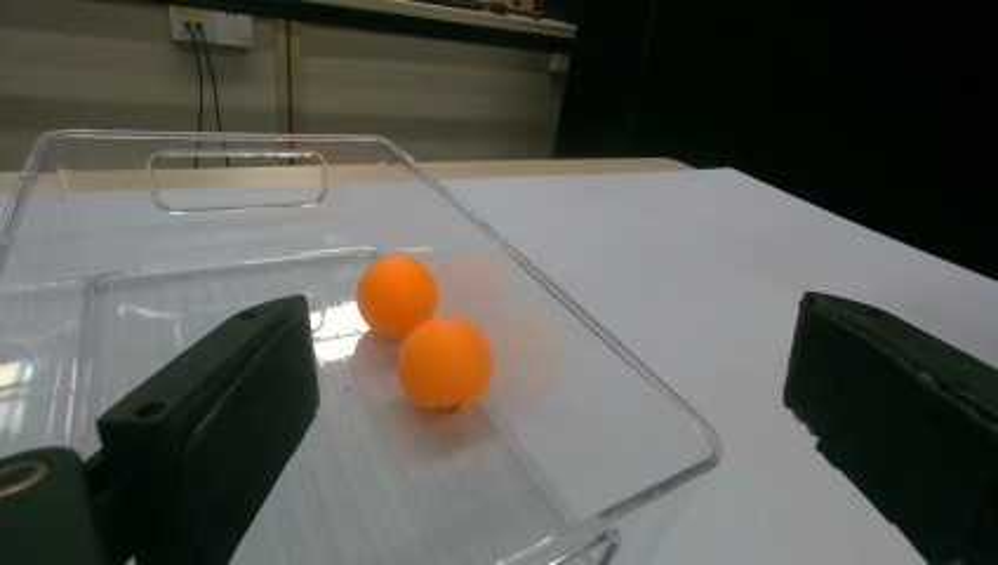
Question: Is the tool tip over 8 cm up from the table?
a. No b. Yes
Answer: b

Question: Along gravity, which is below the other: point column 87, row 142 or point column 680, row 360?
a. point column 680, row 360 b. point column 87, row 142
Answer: a

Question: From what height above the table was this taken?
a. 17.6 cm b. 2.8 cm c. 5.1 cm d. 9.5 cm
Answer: a

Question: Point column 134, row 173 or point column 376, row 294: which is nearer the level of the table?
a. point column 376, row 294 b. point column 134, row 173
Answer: a

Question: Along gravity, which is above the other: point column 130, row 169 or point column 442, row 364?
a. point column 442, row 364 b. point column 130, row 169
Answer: b

